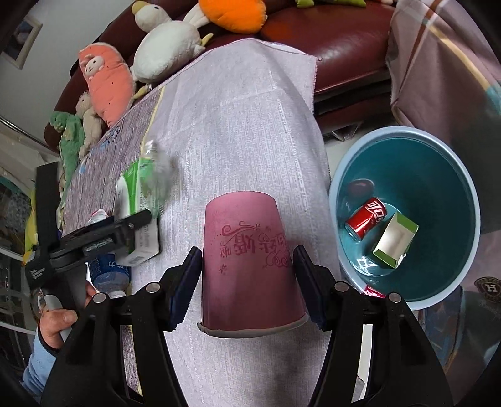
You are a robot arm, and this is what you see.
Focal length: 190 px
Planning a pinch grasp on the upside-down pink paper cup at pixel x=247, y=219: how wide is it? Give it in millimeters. 51 millimeters.
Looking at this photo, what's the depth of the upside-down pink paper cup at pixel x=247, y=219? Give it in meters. 0.11 meters.
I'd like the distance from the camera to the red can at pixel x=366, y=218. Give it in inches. 14 inches.
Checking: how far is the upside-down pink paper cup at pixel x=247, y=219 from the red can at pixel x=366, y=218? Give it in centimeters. 35 centimeters.
